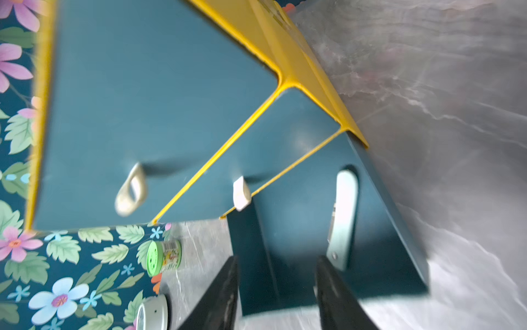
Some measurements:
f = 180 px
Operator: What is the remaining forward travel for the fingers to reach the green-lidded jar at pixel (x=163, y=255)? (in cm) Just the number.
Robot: 21.8
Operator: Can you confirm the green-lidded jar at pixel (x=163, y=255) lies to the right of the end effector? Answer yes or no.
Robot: No
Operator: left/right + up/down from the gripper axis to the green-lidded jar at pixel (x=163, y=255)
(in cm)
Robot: 24.3 left; 27.3 down
